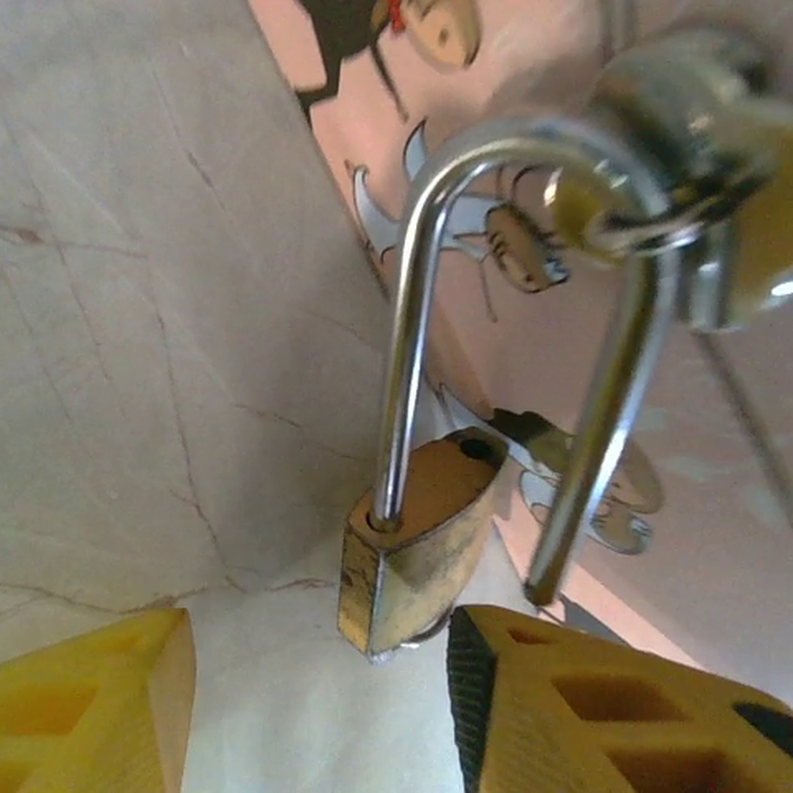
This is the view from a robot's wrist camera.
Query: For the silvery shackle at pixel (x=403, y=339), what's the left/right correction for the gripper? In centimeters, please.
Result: Maybe 0.8 centimetres right.
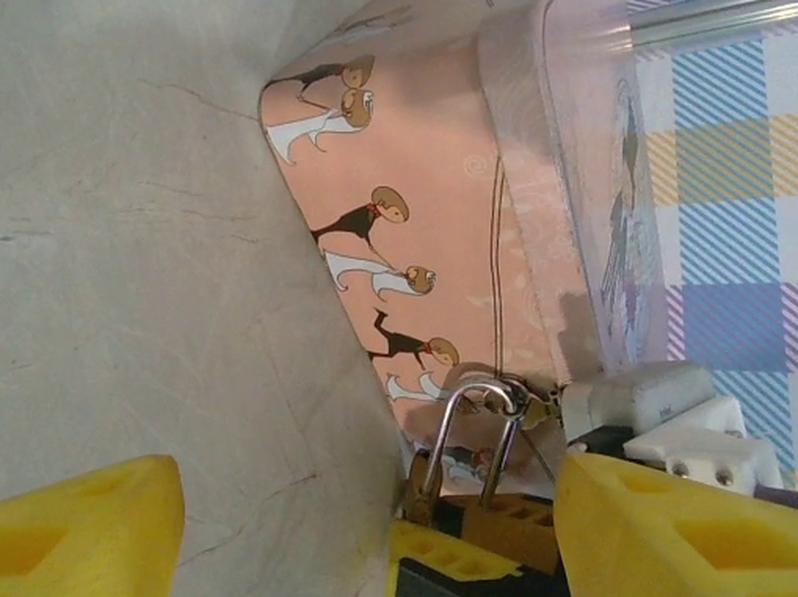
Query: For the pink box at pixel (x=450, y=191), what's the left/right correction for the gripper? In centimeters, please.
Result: Maybe 2.3 centimetres right.
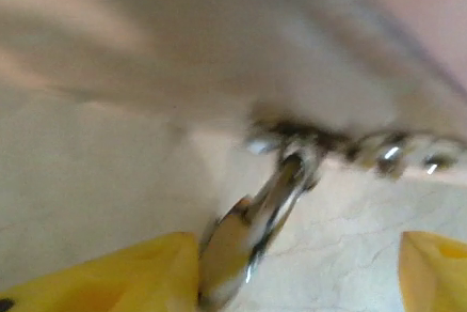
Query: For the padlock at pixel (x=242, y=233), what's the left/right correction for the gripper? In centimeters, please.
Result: Maybe 1.4 centimetres left.
